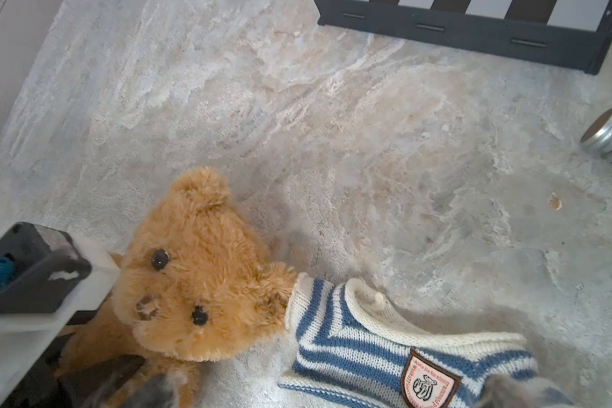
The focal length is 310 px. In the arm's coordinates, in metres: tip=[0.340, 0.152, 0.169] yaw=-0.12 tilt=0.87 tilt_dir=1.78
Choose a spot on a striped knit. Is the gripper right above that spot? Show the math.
Striped knit: pixel (357, 338)
Spot straight below the gripper: (390, 358)
Offset right in the image ≈ -0.022 m
Offset up in the image ≈ 0.012 m
Image right, in the arm's axes = (cos(yaw), sin(yaw)) = (cos(-0.12), sin(-0.12)) = (0.993, -0.120)
Image up, in the arm's axes = (-sin(yaw), cos(yaw)) = (0.120, 0.993)
Move = offset right · image right + offset up · image up = -0.022 · (0.993, -0.120) + 0.012 · (0.120, 0.993) = (-0.020, 0.015) m
New position = tip + move = (0.340, 0.152) + (-0.020, 0.015) = (0.320, 0.167) m
Distance to move = √((-0.020)² + 0.015²) = 0.025 m
Lined up (within 0.02 m)? 0.025 ≥ 0.02, so no
